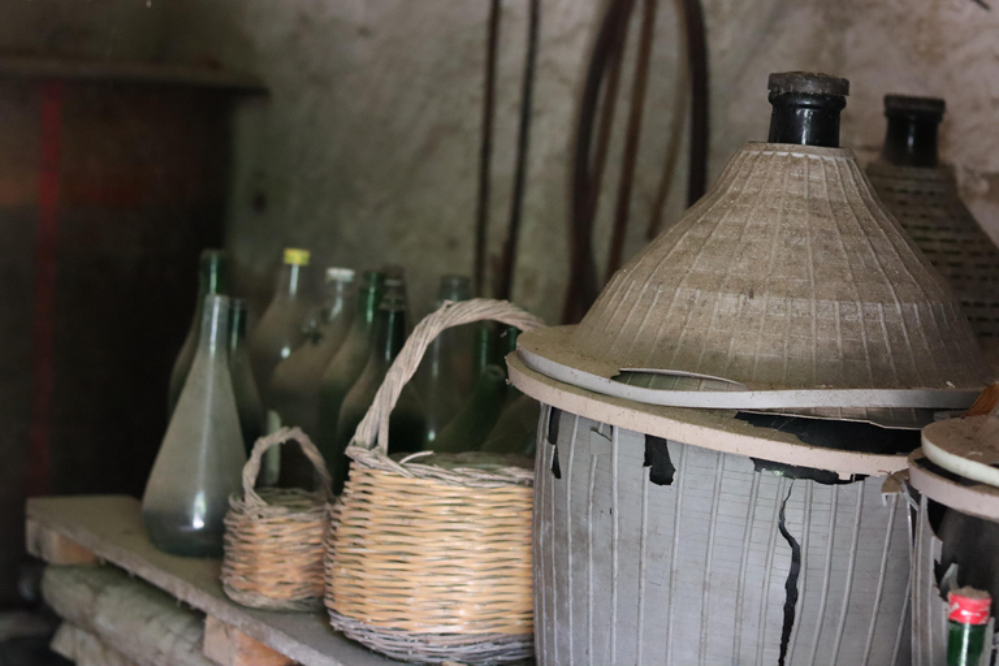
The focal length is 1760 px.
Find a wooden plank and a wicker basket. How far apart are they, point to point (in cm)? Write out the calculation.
Wooden plank: pixel (55, 546), depth ≈ 232.1 cm
Wicker basket: pixel (277, 536), depth ≈ 193.9 cm
Difference in the image plane ≈ 34.7 cm
Depth difference = 232.1 - 193.9 = 38.2 cm
Total distance = sqrt(difference in the image plane^2 + depth difference^2) = sqrt(34.7^2 + 38.2^2) = 51.6 cm
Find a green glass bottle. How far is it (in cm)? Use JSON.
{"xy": [199, 449], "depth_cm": 210.0}
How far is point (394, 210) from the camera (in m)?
2.885
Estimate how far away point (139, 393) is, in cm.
304.6
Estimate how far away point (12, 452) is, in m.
2.935
